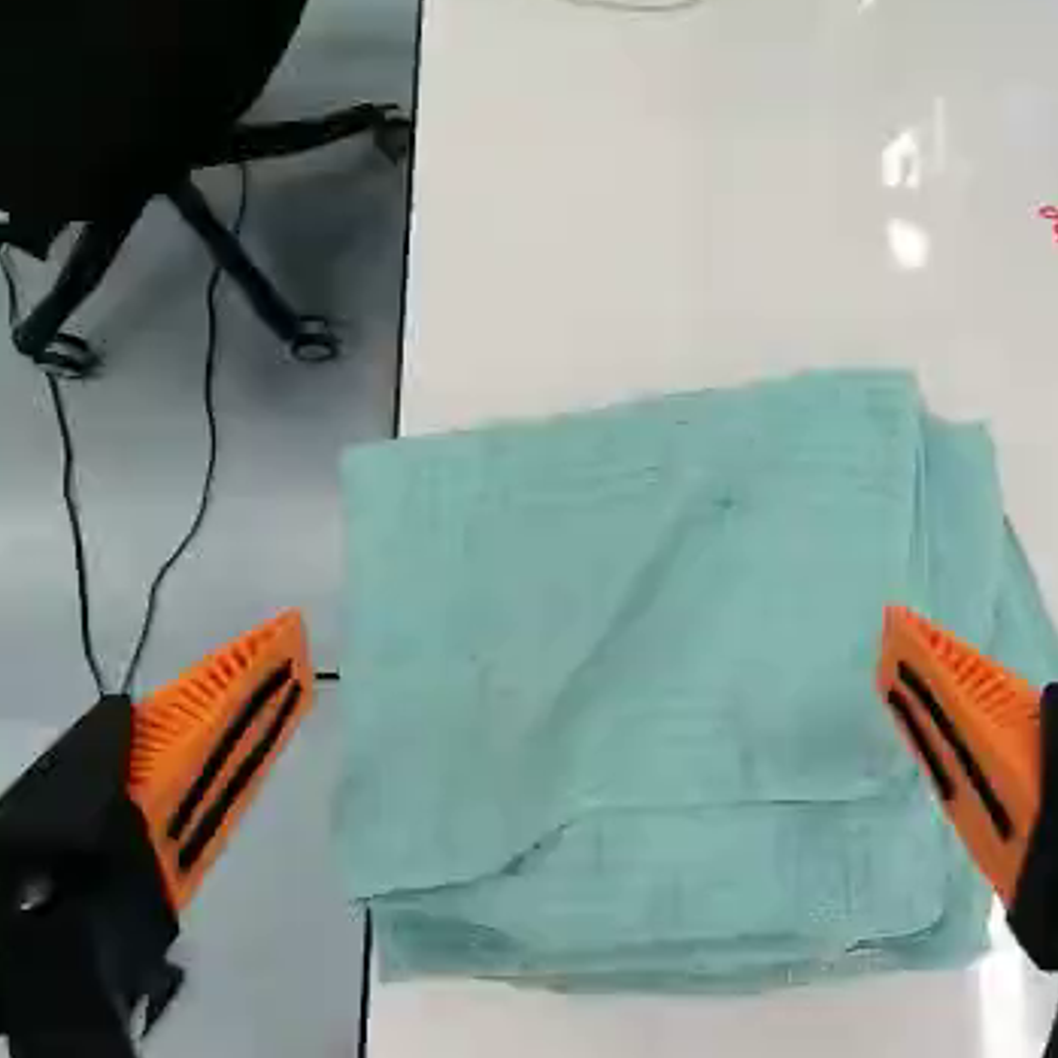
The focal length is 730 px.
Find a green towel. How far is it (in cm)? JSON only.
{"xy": [632, 771], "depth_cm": 24.8}
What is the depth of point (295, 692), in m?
0.178
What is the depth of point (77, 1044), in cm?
8.5
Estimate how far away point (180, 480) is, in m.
1.093
